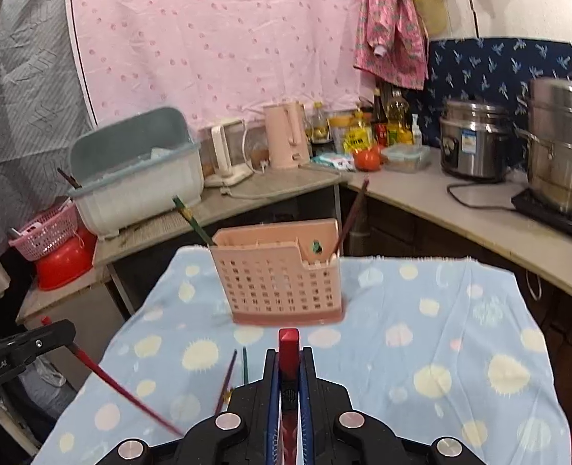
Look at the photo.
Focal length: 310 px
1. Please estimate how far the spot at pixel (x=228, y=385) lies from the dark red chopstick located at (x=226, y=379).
10 mm
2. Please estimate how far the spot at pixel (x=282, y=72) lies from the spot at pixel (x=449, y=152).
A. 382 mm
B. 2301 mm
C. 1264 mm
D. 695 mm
D. 695 mm
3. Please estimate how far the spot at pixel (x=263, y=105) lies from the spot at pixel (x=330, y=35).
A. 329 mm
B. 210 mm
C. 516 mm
C. 516 mm
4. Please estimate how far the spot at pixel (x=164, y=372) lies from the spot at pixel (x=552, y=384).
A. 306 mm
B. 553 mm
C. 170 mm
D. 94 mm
B. 553 mm
